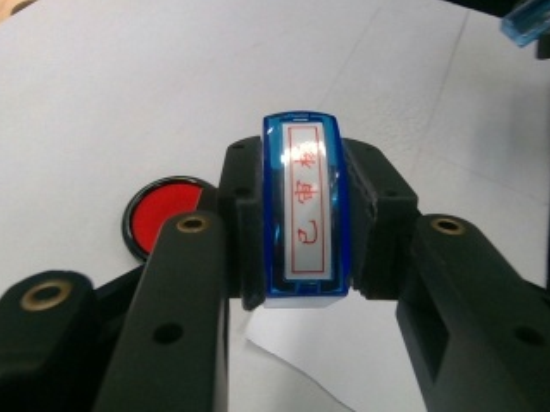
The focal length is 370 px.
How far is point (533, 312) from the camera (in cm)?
5.7
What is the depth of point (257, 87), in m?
0.328
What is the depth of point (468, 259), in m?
0.069
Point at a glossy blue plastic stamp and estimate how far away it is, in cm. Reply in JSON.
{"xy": [306, 174], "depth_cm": 10.1}
